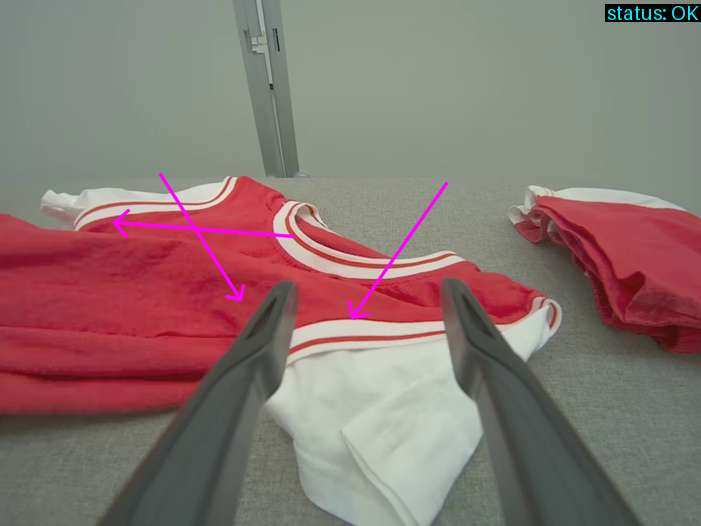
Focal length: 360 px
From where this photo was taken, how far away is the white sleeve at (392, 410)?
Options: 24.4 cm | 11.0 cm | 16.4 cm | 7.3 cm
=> 16.4 cm
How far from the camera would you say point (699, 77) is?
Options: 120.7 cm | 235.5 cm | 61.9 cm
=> 61.9 cm
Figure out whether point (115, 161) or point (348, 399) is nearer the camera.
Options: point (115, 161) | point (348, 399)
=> point (348, 399)
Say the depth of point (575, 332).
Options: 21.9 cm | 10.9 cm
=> 21.9 cm
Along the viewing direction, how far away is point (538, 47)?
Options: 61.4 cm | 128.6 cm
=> 61.4 cm
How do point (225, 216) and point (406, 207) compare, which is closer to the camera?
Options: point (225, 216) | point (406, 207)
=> point (225, 216)
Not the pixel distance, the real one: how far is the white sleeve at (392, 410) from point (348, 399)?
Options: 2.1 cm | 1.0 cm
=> 2.1 cm
